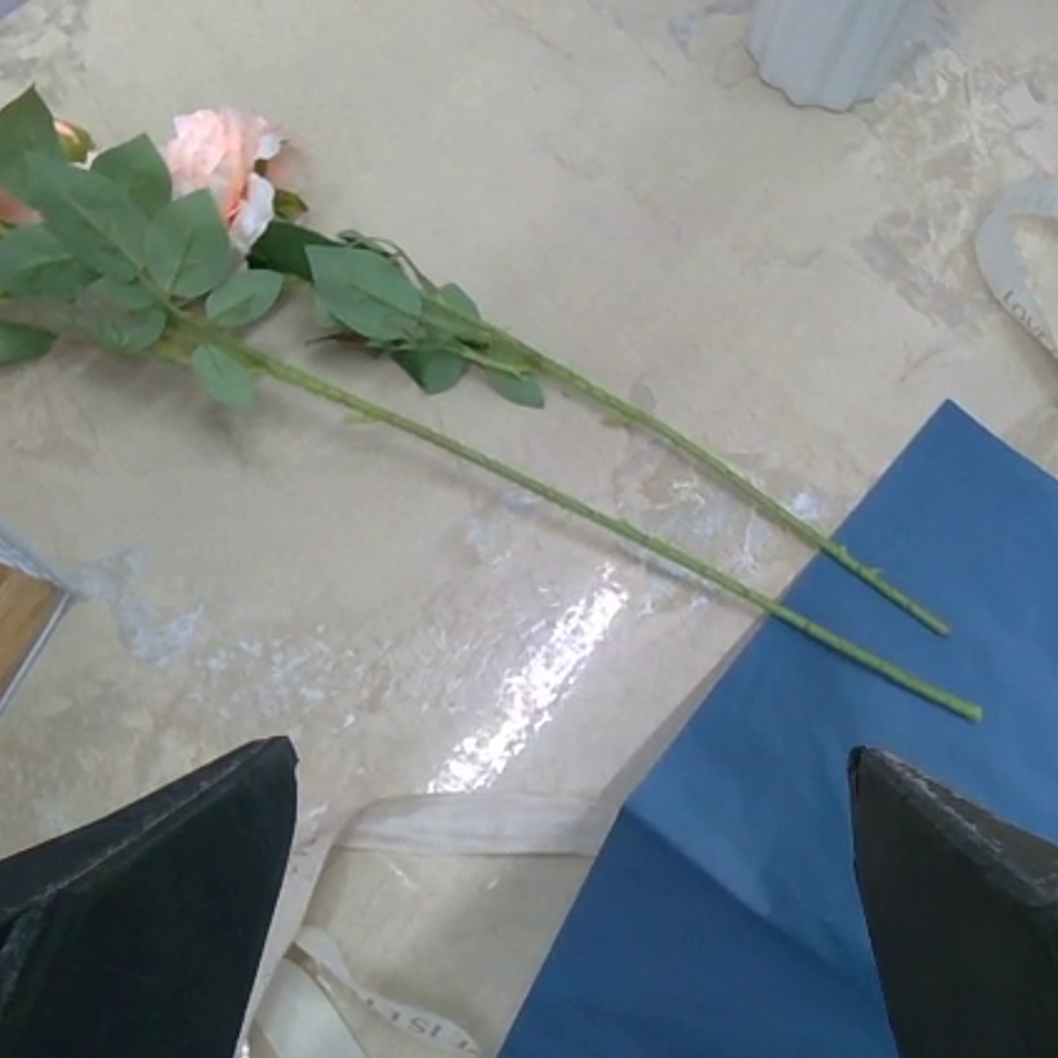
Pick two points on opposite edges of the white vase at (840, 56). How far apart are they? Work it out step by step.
Real size ≈ 7.8 cm
Edges: (754, 56), (899, 56)
Size in pixels = 899 - 754 = 145 px
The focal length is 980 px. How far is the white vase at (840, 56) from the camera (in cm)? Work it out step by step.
Depth = focal length * real size / size in pixels = 980 * 7.8 / 145 = 52.7 cm
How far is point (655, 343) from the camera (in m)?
0.476
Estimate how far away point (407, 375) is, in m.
0.449
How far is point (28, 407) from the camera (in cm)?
41.6
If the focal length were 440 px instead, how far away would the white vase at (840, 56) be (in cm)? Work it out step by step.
Depth = focal length * real size / size in pixels = 440 * 7.8 / 145 = 23.7 cm
